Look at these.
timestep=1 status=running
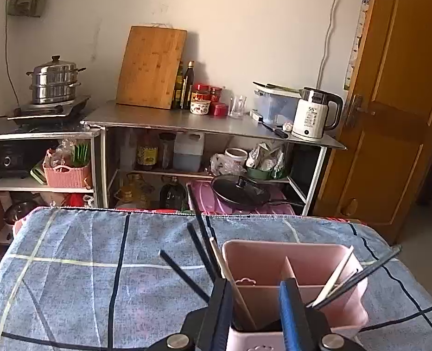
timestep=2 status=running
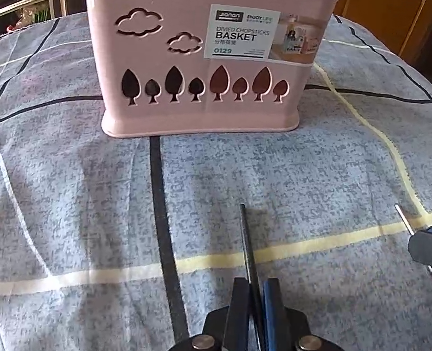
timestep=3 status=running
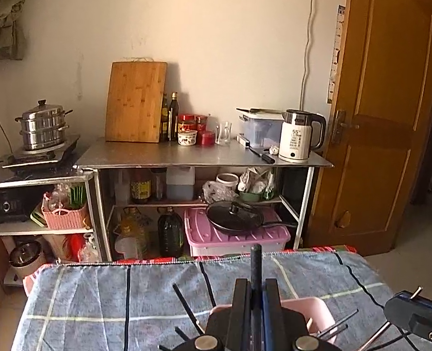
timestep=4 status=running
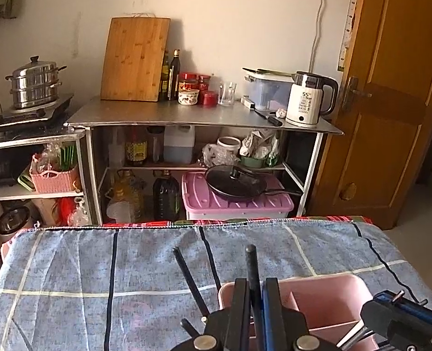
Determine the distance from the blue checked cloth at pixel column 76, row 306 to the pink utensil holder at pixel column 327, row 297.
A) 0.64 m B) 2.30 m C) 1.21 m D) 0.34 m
D)
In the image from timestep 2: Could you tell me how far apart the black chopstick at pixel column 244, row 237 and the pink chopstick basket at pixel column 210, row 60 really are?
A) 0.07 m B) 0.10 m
B)
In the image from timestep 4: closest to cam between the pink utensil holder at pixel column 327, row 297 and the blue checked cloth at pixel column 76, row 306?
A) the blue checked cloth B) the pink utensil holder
B)
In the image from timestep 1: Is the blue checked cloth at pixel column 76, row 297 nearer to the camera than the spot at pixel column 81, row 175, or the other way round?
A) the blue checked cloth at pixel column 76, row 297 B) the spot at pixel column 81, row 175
A)
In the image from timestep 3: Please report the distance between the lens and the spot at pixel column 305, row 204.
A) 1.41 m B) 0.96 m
A)
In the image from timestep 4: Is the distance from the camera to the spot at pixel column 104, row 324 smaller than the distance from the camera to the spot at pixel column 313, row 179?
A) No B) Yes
B)
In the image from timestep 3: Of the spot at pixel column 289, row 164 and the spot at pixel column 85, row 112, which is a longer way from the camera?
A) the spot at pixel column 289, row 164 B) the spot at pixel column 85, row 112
B)
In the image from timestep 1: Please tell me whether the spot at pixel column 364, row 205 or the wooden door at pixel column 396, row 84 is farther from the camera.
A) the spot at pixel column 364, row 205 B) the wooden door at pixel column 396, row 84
A)
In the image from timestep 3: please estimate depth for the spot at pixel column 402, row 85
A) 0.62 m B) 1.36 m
B)
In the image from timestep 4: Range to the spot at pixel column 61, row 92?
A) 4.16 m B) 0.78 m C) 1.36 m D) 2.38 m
C)
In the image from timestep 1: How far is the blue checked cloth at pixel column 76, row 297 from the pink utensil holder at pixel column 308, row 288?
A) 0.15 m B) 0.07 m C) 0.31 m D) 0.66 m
C)
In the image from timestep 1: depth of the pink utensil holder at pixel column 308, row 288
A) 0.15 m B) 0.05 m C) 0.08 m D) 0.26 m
D)
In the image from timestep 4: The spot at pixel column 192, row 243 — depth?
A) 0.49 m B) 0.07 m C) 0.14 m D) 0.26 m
A)
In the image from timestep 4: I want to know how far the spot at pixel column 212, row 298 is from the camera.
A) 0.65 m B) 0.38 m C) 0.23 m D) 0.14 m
B)
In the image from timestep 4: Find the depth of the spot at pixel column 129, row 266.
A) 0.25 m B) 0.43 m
B)
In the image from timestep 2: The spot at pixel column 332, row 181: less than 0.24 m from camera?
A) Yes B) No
A)
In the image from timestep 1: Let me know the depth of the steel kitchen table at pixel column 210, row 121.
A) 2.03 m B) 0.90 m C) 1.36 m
C)
